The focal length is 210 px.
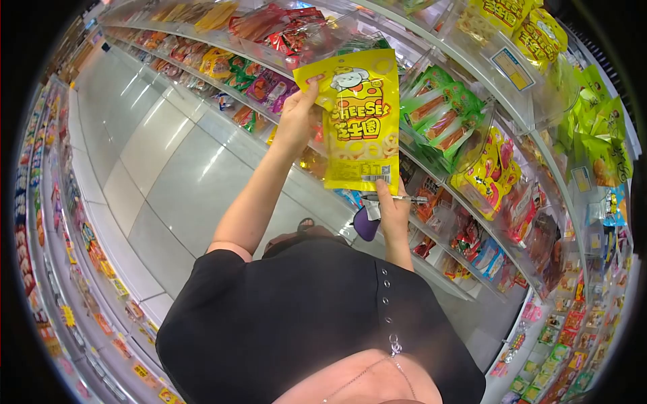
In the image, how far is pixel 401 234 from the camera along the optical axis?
1.197 feet

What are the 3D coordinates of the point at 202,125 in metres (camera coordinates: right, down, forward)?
(-0.978, -0.620, 1.283)

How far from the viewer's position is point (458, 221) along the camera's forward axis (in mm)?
756

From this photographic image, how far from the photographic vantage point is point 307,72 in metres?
0.24

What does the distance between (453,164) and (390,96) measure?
0.33 meters

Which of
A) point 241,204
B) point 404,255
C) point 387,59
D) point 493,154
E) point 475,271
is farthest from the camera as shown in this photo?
point 475,271

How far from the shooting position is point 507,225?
473 millimetres

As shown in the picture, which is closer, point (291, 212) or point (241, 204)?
point (241, 204)

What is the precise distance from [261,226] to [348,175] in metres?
0.17

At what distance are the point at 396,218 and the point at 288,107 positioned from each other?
0.848 feet

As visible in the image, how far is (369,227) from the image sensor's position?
1.816 ft

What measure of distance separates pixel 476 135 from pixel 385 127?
375 mm

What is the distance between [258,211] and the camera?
1.059 feet

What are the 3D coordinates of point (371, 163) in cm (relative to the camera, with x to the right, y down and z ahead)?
(6.8, -7.1, 33.1)

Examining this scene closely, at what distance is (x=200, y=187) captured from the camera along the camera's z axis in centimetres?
114.4

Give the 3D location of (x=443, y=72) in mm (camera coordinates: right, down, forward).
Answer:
(338, -397, 449)

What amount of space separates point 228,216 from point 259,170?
0.309 feet

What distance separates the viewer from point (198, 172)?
1194 mm

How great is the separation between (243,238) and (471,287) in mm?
1311

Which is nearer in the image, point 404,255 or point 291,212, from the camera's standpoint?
point 404,255

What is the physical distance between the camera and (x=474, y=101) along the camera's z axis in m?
0.45

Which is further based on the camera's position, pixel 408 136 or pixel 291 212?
pixel 291 212

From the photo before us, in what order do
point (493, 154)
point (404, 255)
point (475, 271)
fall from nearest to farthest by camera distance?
point (404, 255) < point (493, 154) < point (475, 271)
